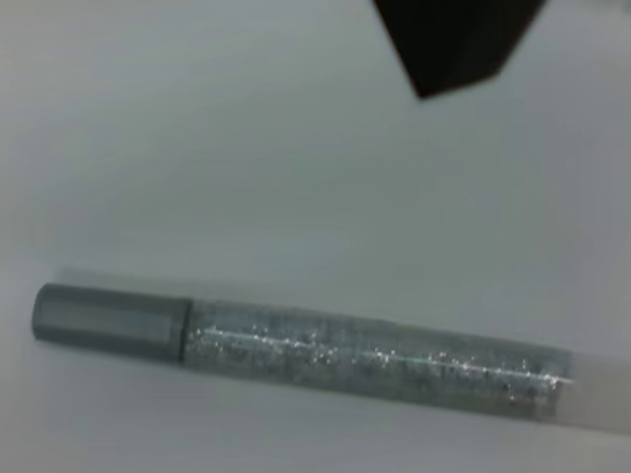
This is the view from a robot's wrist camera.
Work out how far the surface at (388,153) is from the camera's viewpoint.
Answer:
23.1cm from the camera.
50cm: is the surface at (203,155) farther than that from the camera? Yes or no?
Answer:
no
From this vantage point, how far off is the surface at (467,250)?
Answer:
I'd estimate 22.3cm.
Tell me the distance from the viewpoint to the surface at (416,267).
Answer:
22.1cm, roughly.
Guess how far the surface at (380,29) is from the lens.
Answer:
Estimated at 24.2cm.
